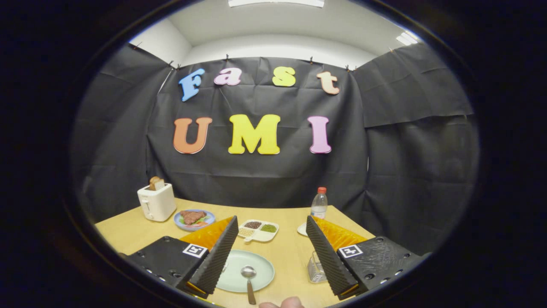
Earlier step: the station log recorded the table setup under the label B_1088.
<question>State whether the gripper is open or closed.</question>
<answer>Open</answer>
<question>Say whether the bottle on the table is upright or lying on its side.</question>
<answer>Upright</answer>
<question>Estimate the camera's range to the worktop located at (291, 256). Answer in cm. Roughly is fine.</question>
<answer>It's 32 centimeters away.</answer>
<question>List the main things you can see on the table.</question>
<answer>There is a white toaster with bread, a plate of food, a divided dish, a pale green plate, a spoon, a bottle with a red cap and a clear glass.</answer>
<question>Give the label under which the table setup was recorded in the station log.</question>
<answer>B_1088</answer>
